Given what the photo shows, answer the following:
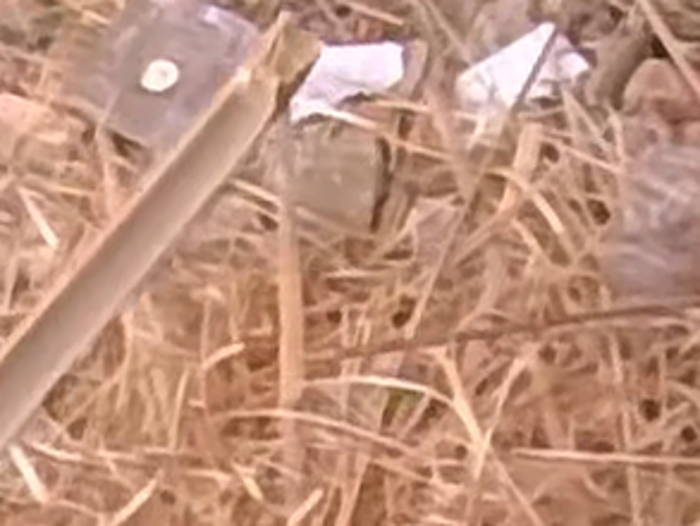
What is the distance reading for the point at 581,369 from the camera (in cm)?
97.7

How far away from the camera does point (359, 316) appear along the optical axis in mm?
1023

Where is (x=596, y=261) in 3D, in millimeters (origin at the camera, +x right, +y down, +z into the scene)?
(142, -1, 1041)

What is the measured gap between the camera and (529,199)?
3.526 feet

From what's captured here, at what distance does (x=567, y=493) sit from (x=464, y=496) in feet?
0.176

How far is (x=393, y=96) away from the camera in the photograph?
1.173 meters

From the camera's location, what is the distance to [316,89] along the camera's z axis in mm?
1181

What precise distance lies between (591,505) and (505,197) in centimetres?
21.8

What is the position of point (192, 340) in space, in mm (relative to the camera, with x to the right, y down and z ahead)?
(-83, 41, 964)

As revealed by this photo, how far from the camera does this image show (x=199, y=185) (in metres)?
0.542

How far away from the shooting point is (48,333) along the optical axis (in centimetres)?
50.3

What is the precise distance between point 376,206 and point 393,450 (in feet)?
0.660

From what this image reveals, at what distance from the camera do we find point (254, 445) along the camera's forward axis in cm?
95.5

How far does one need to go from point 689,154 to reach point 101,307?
641 millimetres

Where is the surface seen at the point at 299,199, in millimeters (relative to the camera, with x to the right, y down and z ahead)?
(-30, -38, 1097)

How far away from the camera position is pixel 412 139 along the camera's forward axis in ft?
3.691

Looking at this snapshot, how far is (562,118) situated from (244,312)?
0.251 m
